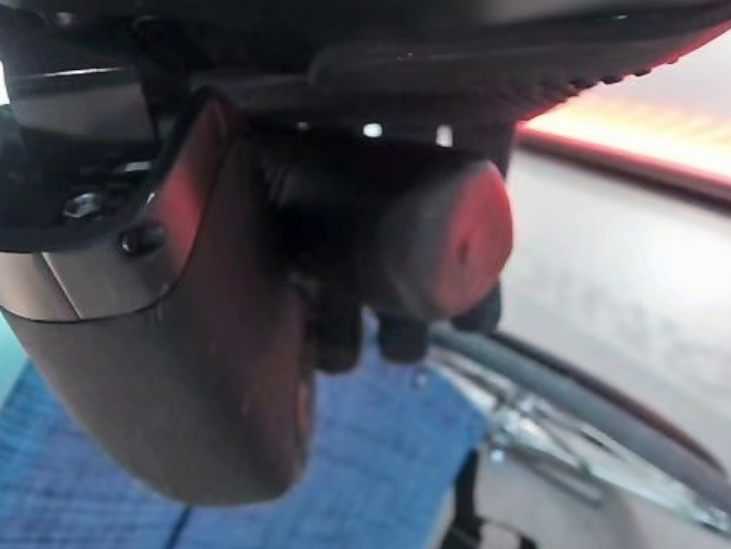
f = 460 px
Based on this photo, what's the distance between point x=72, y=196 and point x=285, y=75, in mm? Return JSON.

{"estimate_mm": 32}

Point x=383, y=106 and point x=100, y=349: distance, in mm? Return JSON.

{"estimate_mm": 53}

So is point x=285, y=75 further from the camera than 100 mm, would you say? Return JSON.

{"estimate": false}

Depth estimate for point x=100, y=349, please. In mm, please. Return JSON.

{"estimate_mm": 63}

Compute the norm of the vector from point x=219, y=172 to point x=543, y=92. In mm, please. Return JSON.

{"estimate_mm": 49}

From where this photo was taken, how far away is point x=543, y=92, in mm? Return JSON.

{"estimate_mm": 69}

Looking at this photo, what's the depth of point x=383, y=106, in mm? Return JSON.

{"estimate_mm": 67}

